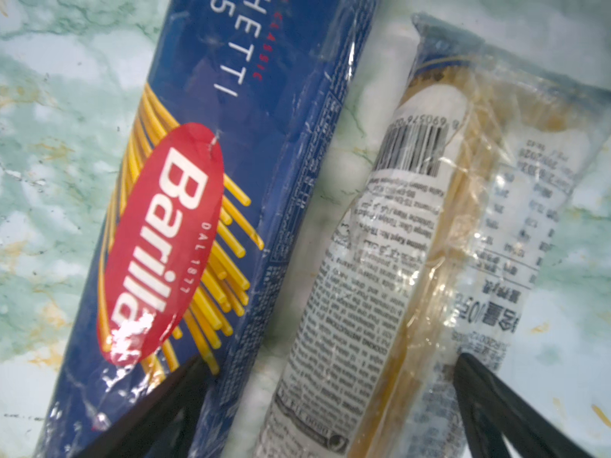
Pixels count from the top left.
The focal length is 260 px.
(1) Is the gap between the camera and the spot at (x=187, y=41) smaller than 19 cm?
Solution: Yes
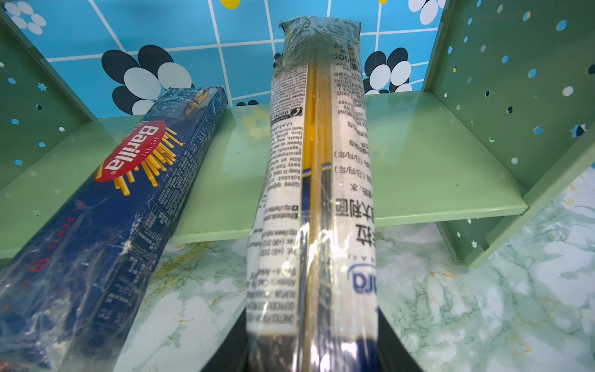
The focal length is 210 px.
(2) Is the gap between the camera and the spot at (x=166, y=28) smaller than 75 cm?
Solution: Yes
